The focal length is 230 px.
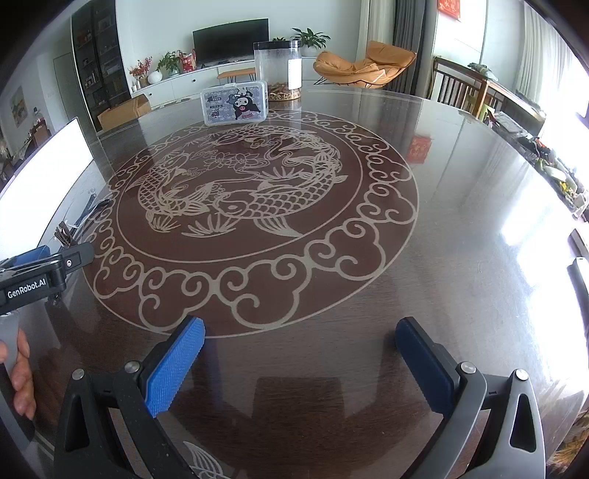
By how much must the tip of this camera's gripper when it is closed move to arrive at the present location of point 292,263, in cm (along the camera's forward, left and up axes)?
(1.1, 0.4, 3.0)

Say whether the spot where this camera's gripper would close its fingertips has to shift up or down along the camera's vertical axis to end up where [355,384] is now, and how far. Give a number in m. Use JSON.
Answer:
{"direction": "down", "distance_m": 0.029}

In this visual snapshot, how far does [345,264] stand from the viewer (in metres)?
0.140

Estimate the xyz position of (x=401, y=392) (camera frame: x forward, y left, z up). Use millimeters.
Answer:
(93, -54, -72)

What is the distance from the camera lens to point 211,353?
107 mm

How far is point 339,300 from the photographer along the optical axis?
0.126m

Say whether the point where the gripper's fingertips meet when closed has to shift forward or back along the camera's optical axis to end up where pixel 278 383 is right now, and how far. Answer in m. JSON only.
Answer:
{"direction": "back", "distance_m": 0.030}

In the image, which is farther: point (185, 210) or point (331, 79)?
point (331, 79)

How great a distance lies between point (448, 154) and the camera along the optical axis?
24.3 centimetres

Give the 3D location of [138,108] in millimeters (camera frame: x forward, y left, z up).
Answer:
(1764, 1883, 1713)

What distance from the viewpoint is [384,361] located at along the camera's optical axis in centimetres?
10.4

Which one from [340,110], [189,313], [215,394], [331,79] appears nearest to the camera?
[215,394]

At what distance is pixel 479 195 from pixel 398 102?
1.050 feet

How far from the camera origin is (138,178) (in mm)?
210

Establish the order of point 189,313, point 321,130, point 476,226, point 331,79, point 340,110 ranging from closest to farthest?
point 189,313
point 476,226
point 321,130
point 340,110
point 331,79

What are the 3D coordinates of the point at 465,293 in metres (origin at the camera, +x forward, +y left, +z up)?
(0.125, -0.116, -0.027)

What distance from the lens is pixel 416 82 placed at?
1674 mm

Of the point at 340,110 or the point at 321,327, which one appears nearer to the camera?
the point at 321,327

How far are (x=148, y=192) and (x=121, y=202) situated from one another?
3.7cm

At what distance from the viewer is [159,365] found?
0.219ft

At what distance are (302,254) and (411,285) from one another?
0.073m

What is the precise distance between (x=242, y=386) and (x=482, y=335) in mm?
150

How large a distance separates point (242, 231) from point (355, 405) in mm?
130

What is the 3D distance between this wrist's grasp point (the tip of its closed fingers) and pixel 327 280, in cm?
2.7

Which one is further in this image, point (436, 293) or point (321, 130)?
point (321, 130)

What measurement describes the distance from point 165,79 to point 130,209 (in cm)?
301.5

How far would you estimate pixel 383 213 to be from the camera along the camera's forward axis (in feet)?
0.551
